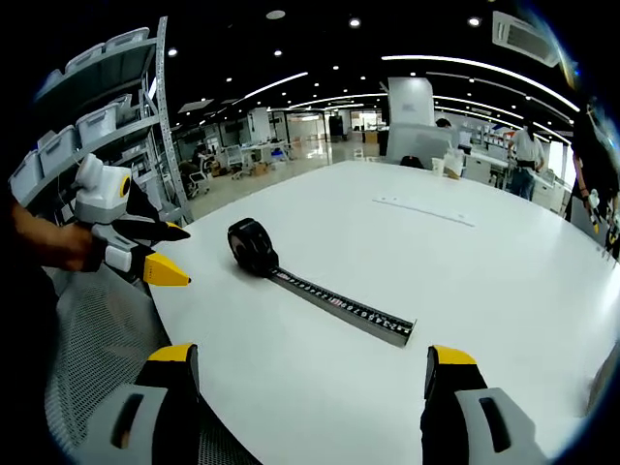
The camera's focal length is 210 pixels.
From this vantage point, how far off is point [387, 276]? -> I'd say 297 mm.
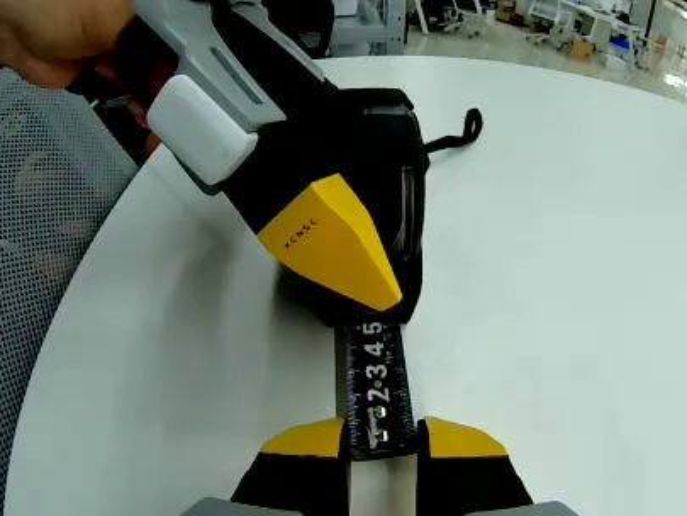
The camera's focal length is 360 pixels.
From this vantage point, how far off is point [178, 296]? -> I'd say 179 mm.
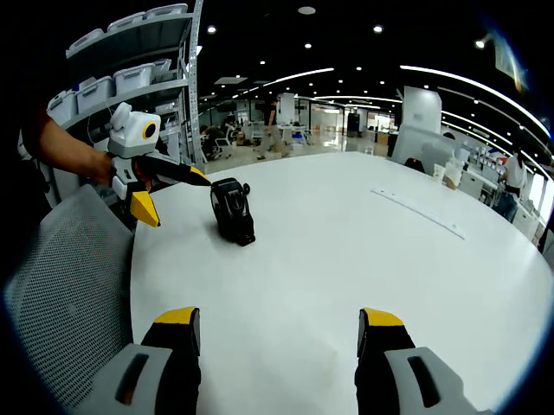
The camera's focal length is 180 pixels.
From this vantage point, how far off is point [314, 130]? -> I'd say 4589 mm.
